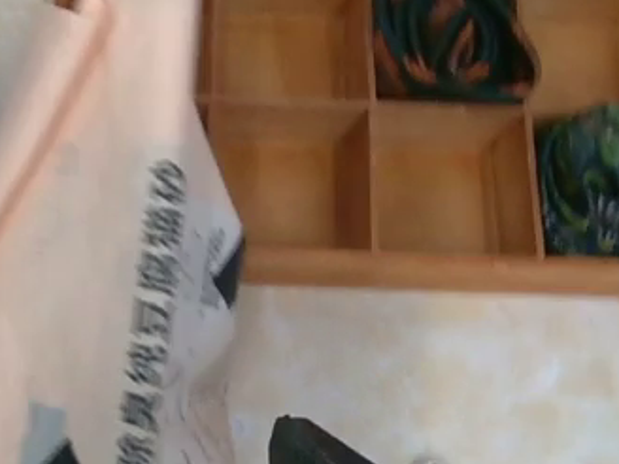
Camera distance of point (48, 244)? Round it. Point (48, 244) sits about 25 cm away.
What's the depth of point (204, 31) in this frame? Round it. 48 cm, roughly.
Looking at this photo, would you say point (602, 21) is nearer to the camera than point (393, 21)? no
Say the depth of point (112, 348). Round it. It's 23 cm away.
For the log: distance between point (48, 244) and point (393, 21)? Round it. About 27 cm.
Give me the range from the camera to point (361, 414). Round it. Point (361, 414) sits about 45 cm away.
